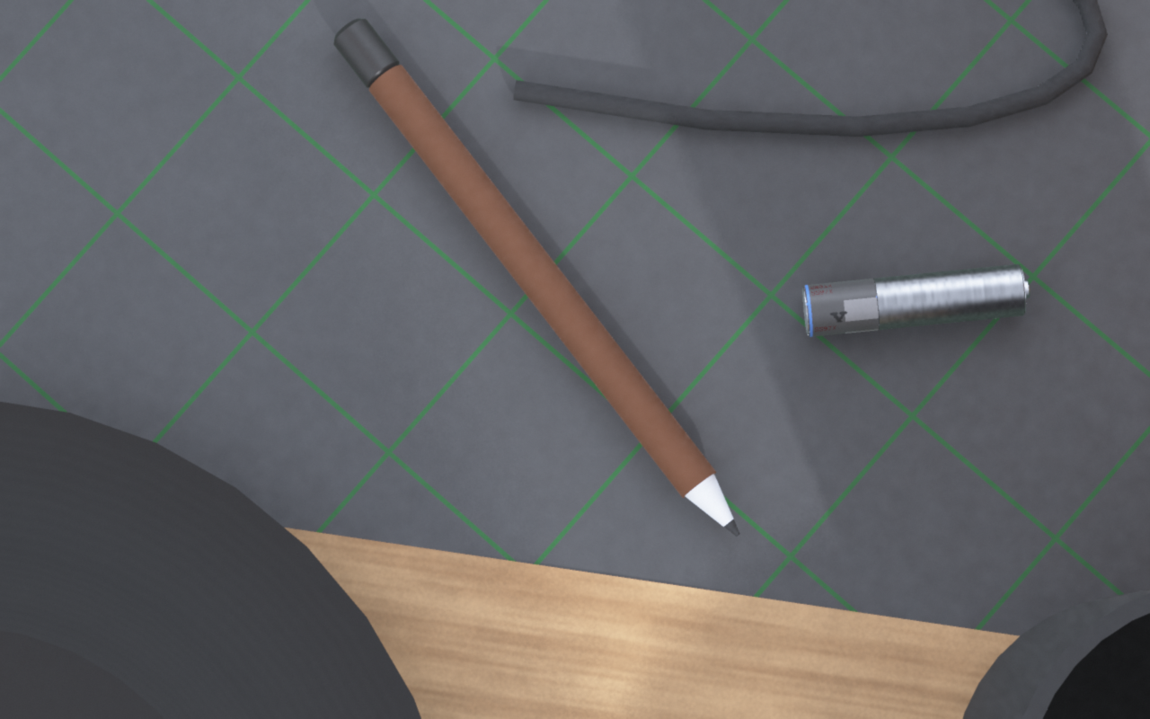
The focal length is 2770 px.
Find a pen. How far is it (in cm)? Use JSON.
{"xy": [533, 270], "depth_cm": 56.1}
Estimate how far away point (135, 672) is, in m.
0.559
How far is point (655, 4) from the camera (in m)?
0.575
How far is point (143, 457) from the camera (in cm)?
55.2
